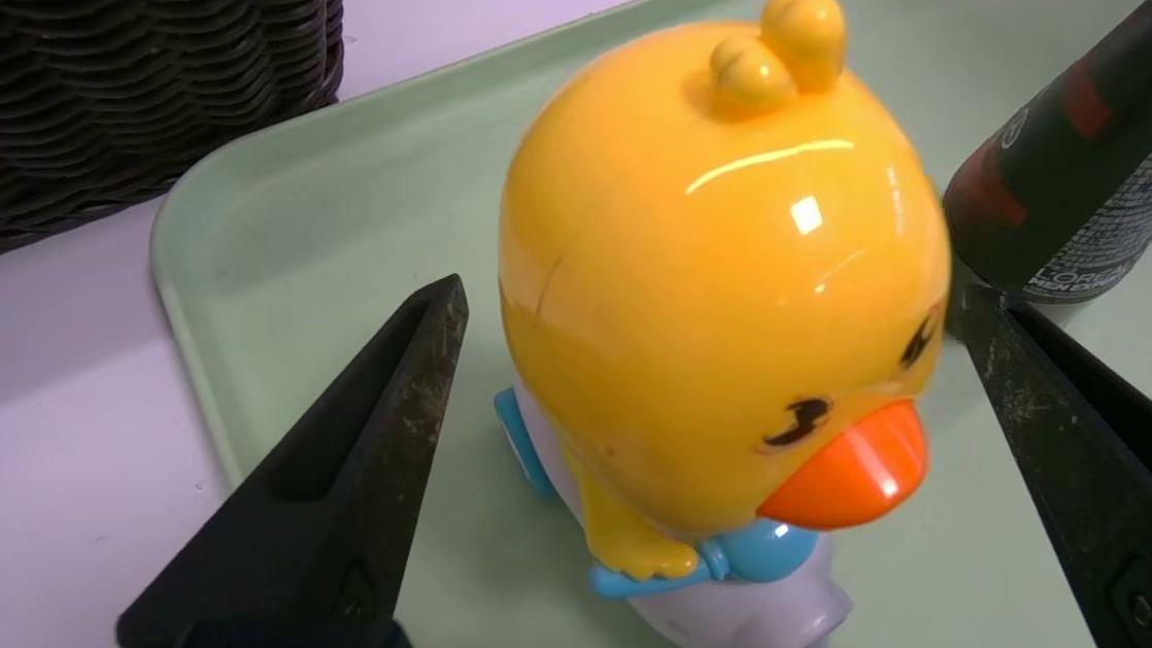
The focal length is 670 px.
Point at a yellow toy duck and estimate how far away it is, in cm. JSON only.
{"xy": [722, 285], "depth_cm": 5.7}
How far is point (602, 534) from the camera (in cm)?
10.2
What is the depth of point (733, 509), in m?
0.072
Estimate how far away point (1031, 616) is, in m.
0.151
